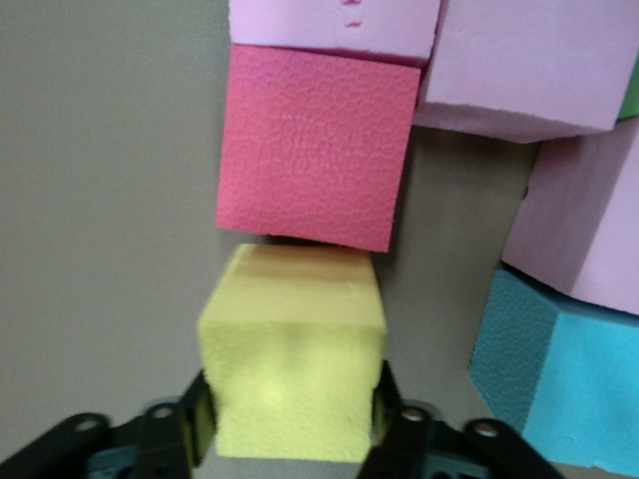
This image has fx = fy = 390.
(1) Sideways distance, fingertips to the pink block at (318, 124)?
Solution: 0.9 centimeters to the right.
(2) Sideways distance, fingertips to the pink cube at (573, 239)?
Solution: 10.0 centimeters to the right.
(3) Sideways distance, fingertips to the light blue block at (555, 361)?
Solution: 9.3 centimeters to the right.
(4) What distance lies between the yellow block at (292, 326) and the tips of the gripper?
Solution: 5.4 centimeters away.
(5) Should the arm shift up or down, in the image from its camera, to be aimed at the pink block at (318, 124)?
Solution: Should be up.
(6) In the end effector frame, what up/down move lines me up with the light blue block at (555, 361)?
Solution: That's 2.3 centimeters up, gripper frame.
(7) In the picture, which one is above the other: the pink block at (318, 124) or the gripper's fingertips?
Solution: The pink block at (318, 124) appears above the gripper's fingertips in the picture.
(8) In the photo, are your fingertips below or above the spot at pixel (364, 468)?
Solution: The fingertips appear above the spot at pixel (364, 468) in the photo.
